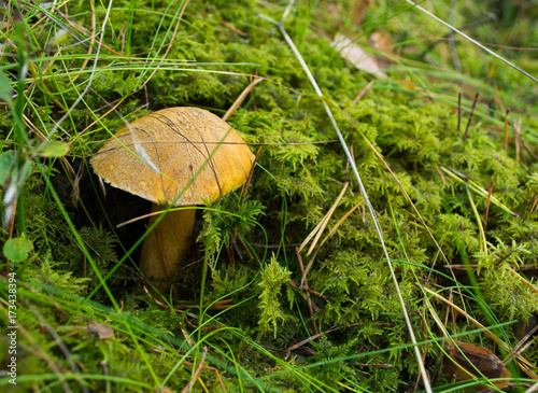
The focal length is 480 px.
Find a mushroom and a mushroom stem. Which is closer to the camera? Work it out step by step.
Mushroom: at (173, 174), depth ≈ 16.8 cm
Mushroom stem: at (167, 244), depth ≈ 20.6 cm
Depths: 16.8 < 20.6
Closer to the camera: mushroom
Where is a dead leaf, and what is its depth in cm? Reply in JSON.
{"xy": [356, 56], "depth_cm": 29.4}
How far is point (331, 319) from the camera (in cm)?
19.9
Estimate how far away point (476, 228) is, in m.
0.23
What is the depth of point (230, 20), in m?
0.28
